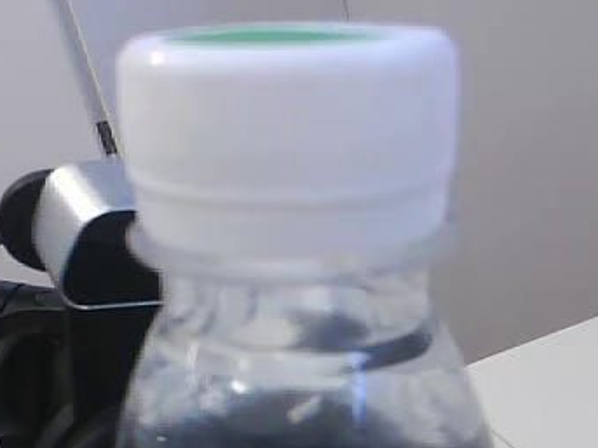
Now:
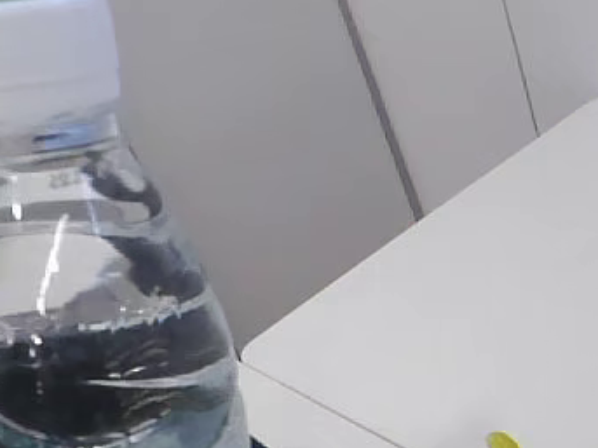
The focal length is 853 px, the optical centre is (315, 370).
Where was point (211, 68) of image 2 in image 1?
[473, 99]
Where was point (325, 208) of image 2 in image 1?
[547, 258]
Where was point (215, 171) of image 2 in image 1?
[448, 198]
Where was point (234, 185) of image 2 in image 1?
[463, 216]
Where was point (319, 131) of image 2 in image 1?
[563, 181]
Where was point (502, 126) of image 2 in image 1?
out of view
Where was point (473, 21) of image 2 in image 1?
out of view
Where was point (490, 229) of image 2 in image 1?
out of view
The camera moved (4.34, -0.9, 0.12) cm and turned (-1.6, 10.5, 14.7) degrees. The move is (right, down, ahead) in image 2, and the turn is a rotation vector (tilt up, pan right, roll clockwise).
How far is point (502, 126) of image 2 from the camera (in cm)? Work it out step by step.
Same point in image 1: out of view, so can't triangulate
Depth by eye ≈ 129.5 cm
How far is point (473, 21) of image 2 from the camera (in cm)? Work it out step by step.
Same point in image 1: out of view, so can't triangulate
Depth by eye ≈ 120.8 cm
